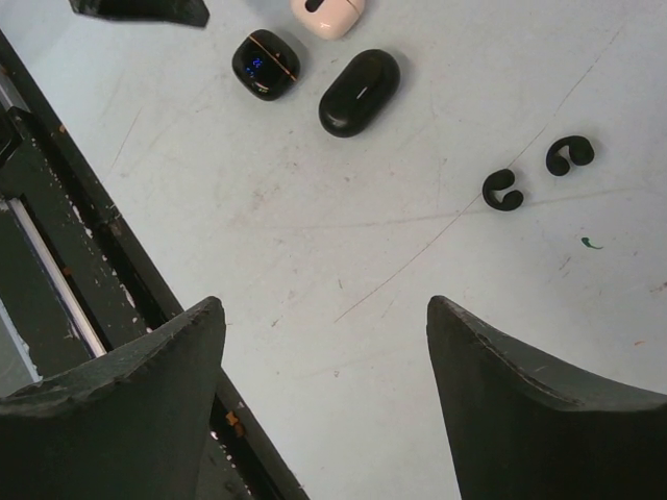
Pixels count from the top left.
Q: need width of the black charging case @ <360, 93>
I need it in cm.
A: roughly 3.6 cm
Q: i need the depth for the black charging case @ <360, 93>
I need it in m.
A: roughly 0.305 m
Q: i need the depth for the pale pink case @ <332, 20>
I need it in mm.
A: roughly 321 mm
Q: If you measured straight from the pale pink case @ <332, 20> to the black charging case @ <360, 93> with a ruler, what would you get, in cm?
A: roughly 6.3 cm
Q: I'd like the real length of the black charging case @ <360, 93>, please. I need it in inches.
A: roughly 2.6 in
